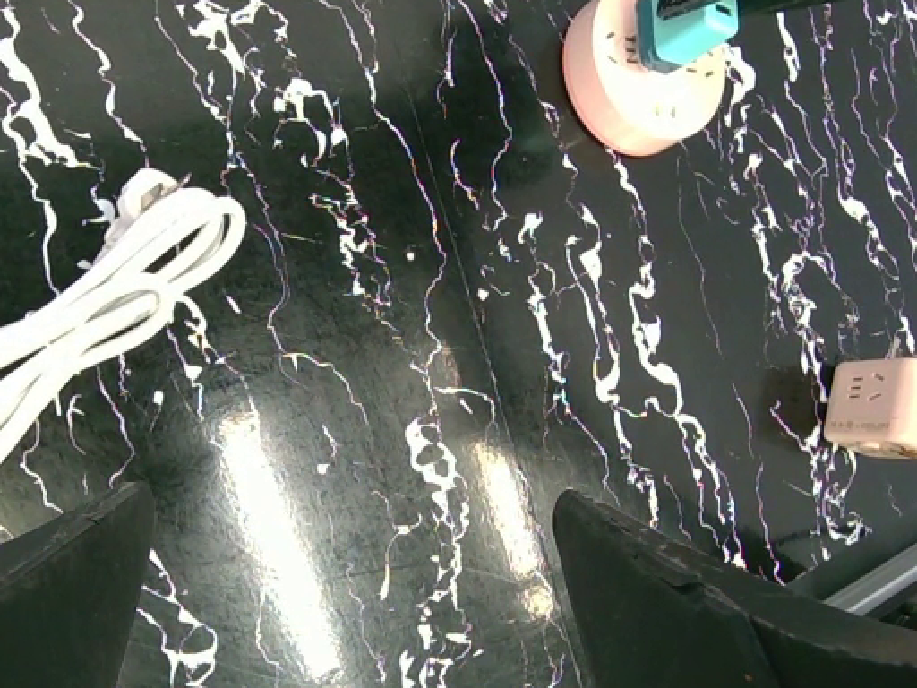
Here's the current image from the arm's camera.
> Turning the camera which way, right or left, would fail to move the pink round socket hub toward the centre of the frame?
Left
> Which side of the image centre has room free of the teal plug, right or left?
Left
